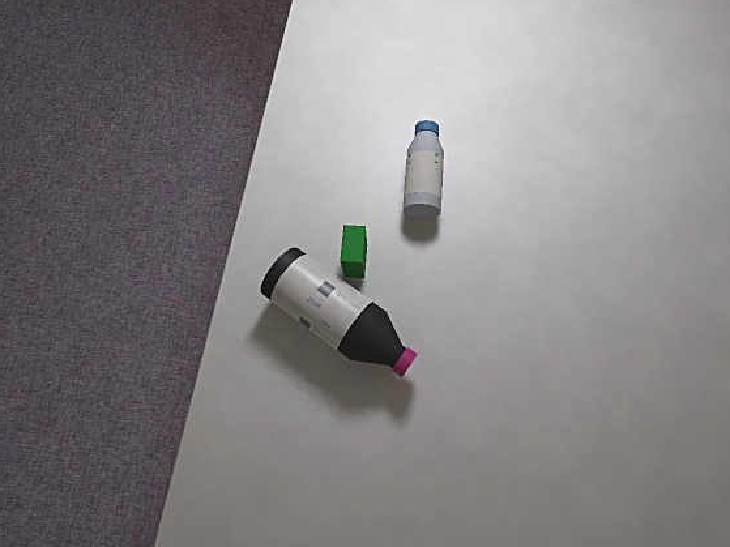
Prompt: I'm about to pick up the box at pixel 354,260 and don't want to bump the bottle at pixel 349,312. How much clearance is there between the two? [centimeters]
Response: 0.9 centimetres

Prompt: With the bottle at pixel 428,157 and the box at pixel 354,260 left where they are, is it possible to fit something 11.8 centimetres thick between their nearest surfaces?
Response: No

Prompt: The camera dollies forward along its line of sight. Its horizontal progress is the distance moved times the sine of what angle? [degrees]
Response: 15°

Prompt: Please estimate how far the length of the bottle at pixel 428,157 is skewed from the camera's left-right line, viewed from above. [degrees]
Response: 85°

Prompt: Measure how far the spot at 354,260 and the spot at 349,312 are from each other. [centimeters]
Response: 5.6 centimetres

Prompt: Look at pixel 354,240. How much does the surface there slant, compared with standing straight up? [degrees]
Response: 90°

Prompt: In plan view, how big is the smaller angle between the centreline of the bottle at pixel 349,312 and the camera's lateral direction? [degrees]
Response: 36°

